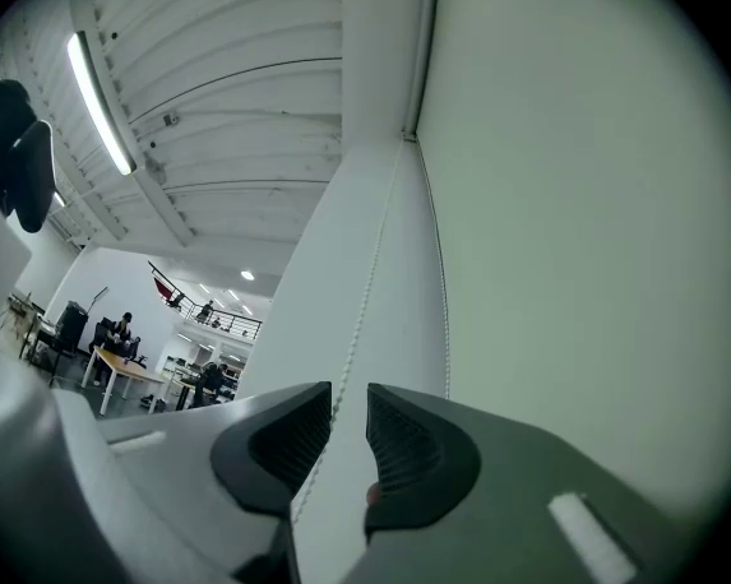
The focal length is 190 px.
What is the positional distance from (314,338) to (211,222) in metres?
1.99

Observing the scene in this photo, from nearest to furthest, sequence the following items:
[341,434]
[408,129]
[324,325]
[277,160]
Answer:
[341,434] → [324,325] → [408,129] → [277,160]

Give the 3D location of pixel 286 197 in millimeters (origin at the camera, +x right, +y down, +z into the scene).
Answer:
(-544, -669, 1204)

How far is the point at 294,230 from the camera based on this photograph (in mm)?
1460

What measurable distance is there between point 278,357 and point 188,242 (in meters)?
2.31

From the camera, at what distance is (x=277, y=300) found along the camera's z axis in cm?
22.3

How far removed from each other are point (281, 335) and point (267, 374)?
1.74 inches

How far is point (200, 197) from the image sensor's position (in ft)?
3.94

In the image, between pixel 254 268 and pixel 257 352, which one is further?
pixel 254 268

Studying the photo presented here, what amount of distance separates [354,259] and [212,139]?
4.711 ft

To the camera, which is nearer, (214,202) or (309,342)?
(309,342)

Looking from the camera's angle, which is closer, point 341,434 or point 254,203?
point 341,434

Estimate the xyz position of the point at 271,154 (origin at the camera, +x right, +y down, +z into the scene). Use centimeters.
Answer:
(-55.8, -83.8, 94.6)

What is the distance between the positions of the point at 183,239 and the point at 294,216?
134.4cm

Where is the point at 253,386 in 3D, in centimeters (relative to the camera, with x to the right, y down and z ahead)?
(-11.4, 9.8, 16.7)

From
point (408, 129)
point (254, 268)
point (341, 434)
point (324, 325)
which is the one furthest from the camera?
point (254, 268)

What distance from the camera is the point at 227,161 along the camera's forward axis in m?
0.96

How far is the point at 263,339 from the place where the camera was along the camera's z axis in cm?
19.5

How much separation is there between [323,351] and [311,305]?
5.8cm

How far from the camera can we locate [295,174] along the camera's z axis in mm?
1057

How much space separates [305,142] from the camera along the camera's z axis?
88.2 cm

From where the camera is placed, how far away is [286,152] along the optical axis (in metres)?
0.93

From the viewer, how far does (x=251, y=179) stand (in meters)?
1.09
